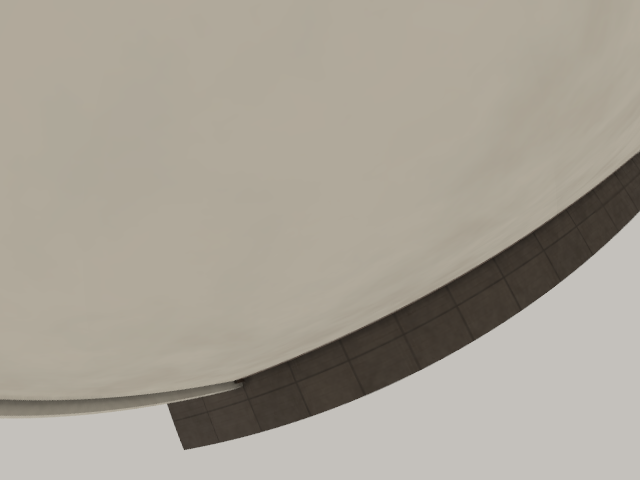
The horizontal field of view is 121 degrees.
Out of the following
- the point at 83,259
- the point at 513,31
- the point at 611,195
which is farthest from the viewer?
the point at 611,195

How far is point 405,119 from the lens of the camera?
180 millimetres

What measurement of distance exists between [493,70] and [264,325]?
19.74 inches

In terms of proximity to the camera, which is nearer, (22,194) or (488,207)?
(22,194)

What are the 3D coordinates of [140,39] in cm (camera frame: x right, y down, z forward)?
(-6.3, -7.0, 7.7)

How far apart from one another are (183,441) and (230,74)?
2047 millimetres

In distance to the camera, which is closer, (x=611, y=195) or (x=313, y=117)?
(x=313, y=117)

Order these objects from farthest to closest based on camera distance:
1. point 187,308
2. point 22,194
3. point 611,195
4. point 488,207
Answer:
point 611,195, point 488,207, point 187,308, point 22,194

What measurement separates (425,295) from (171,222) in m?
1.381

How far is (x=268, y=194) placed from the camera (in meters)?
0.194

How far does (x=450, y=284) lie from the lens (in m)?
1.414

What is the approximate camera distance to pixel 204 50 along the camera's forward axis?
93 mm

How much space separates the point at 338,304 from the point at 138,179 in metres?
0.533

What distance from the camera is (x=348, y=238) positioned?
319 millimetres

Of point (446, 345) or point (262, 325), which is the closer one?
point (262, 325)

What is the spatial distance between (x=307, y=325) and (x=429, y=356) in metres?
0.916

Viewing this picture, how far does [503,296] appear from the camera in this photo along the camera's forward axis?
1.322m

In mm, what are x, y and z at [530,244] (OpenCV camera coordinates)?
(1134, 24, 1359)

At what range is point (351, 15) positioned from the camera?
102 mm

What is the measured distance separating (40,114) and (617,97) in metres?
0.654

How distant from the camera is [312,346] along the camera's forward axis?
1253 millimetres

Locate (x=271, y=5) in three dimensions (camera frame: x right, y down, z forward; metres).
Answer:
(-0.018, -0.086, 0.087)

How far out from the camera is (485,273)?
138.3 cm
